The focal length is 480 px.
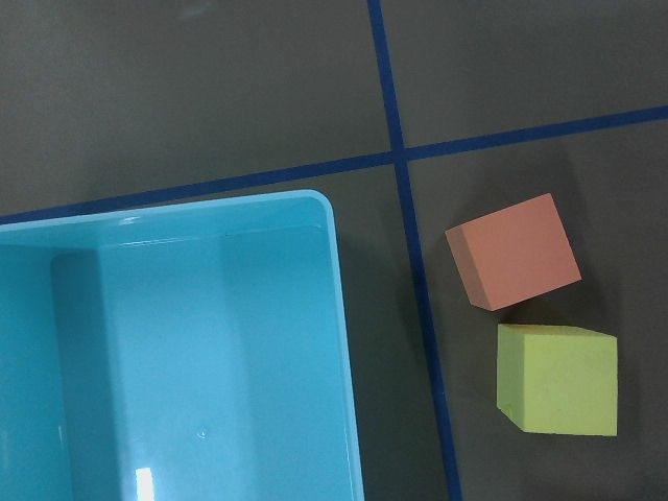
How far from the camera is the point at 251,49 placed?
0.387 meters

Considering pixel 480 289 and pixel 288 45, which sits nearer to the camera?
pixel 480 289

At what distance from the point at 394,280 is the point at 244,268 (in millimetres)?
118

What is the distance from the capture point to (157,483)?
0.383m

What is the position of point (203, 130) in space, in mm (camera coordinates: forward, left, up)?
(387, 105, 97)

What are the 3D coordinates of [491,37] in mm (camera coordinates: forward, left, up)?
(379, -123, 169)

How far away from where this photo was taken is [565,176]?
37.5 cm

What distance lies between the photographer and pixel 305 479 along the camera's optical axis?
379 millimetres

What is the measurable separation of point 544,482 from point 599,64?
32.7 cm

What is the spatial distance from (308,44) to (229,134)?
95mm

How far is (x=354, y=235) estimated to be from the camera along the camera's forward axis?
15.02 inches

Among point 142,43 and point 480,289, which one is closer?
point 480,289

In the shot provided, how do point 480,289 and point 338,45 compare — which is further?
point 338,45

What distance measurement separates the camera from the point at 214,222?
1.107ft

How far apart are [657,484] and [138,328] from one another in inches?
16.55

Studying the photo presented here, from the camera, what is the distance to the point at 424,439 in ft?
1.236

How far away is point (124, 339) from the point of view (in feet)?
1.264

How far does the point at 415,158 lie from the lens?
1.247 ft

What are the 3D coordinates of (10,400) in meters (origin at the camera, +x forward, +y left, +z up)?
(0.338, 0.227, -0.104)

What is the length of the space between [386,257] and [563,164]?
154 millimetres

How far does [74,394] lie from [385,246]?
0.274 m
